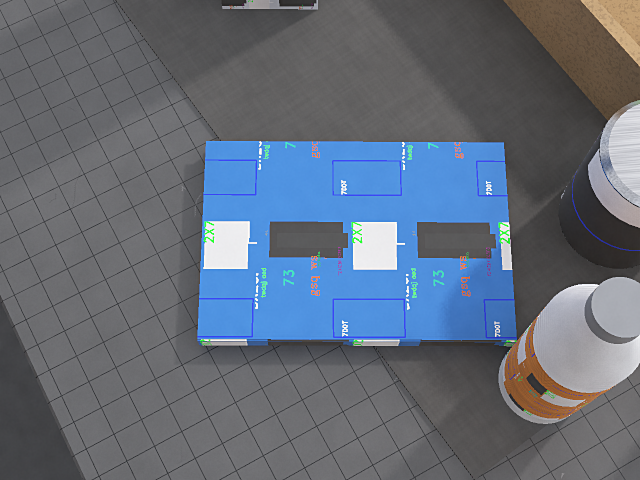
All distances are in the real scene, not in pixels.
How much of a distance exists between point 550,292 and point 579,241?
0.128 feet

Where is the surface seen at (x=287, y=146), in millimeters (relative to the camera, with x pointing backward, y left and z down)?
(-677, 22, -64)

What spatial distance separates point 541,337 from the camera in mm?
520

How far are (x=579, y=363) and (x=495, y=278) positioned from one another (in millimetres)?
149

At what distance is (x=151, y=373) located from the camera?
2.097 feet

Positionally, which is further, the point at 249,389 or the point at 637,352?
the point at 249,389

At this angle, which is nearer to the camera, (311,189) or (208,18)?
(311,189)

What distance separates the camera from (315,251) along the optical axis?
651mm

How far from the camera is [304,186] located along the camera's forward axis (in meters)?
0.67

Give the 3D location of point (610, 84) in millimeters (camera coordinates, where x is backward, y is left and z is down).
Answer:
(-670, -197, -105)

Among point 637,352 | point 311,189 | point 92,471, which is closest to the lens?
point 637,352

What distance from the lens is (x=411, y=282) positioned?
645 millimetres

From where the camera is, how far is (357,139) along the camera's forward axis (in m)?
0.69

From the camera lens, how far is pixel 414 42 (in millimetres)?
719

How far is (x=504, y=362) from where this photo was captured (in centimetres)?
62.3

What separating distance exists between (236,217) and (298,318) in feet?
0.27

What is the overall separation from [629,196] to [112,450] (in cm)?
35.0

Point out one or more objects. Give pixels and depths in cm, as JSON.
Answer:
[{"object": "book", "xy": [356, 244], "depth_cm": 65.3}]
